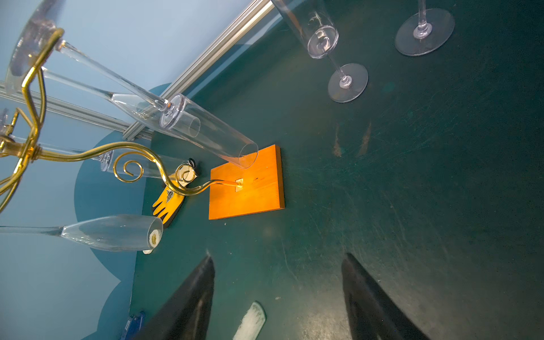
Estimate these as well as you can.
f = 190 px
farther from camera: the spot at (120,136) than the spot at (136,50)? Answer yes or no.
Yes
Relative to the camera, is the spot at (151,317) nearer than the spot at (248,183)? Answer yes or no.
No
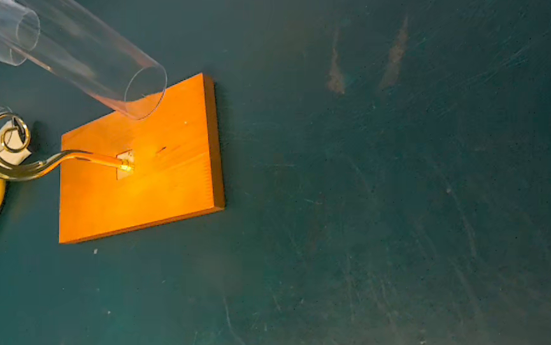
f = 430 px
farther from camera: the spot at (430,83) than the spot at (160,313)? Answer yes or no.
No
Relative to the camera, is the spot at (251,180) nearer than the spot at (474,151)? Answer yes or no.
No
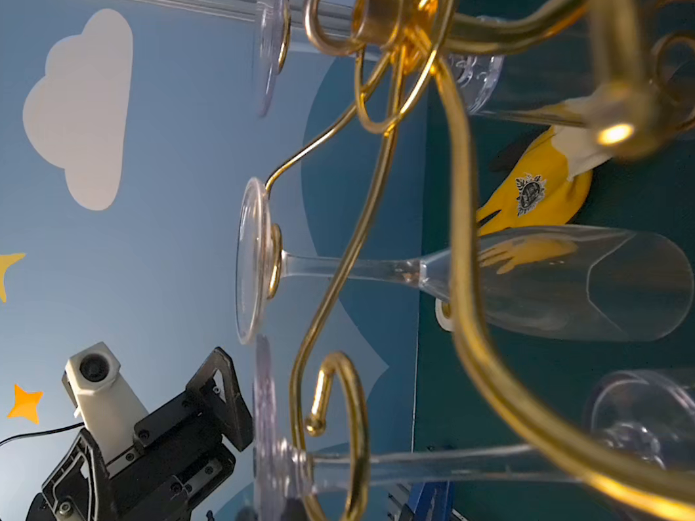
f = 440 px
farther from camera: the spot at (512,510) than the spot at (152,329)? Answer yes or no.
No
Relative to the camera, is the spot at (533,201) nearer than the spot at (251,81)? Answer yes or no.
Yes
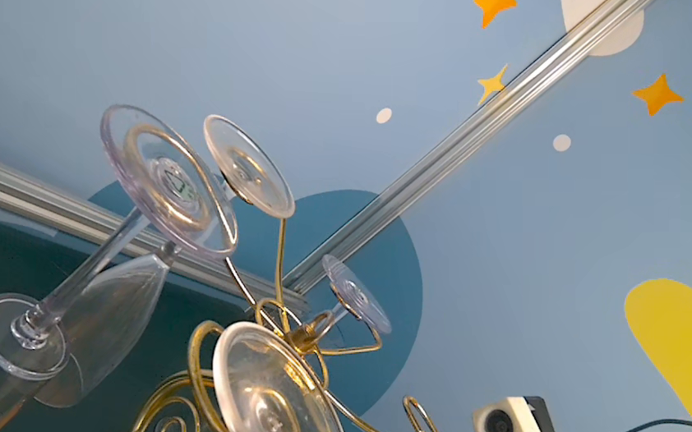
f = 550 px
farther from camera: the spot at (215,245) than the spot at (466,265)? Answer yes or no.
No
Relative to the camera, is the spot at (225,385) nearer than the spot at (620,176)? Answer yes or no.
Yes
